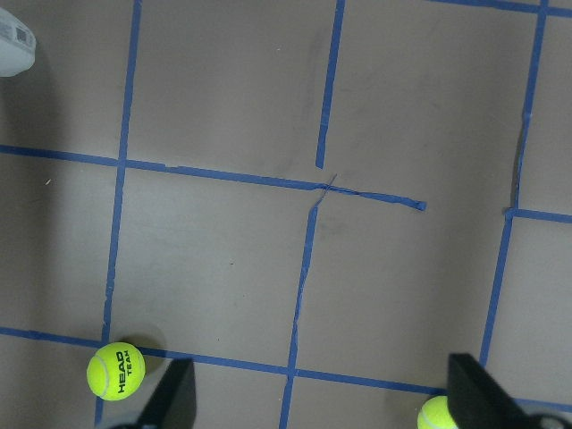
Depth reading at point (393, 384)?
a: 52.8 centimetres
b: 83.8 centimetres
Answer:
a
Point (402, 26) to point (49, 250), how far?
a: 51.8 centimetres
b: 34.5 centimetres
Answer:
a
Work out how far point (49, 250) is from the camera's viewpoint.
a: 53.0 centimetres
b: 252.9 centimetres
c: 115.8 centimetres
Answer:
a
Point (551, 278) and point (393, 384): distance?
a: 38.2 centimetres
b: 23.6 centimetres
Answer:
b
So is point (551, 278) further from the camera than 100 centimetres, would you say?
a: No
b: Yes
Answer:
a
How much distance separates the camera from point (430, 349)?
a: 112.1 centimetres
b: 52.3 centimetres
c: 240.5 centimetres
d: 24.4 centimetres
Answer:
b
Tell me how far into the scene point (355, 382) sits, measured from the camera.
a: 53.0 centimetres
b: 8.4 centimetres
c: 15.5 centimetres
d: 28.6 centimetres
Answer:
a
